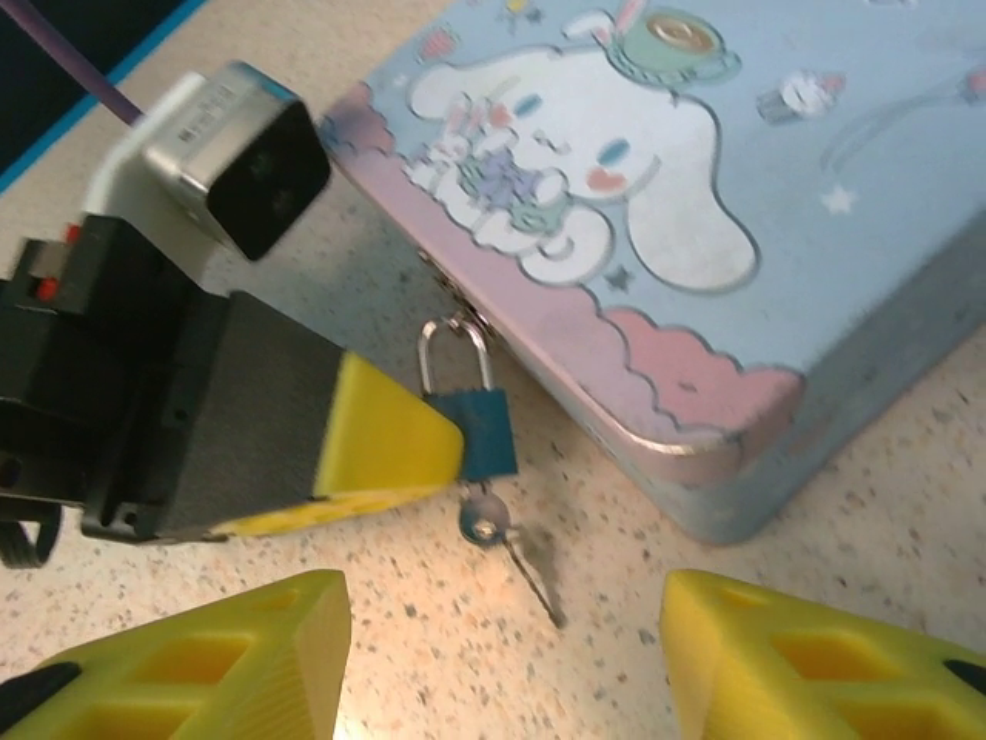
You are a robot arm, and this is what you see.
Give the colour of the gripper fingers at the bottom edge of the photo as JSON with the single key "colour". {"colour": "yellow"}
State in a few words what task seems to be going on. unlocking a box
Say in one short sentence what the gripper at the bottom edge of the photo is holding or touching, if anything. It is open and not holding anything.
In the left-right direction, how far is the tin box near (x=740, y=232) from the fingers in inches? right: 2 inches
